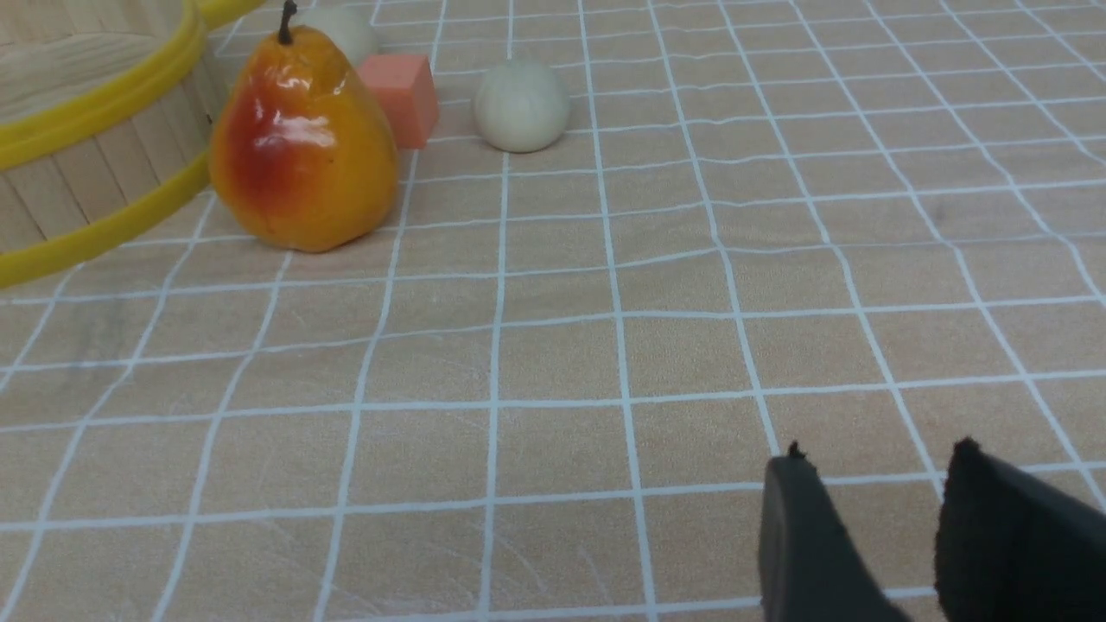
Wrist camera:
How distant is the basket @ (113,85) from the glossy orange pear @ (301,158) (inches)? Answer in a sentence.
The actual distance between the glossy orange pear @ (301,158) and the basket @ (113,85) is close to 4.1 in.
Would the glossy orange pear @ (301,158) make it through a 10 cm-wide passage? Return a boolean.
true
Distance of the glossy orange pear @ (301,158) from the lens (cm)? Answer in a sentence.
The glossy orange pear @ (301,158) appears at a camera distance of 32.2 cm.
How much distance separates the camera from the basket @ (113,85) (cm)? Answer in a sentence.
Measured from the camera, the basket @ (113,85) is 35.0 cm away.
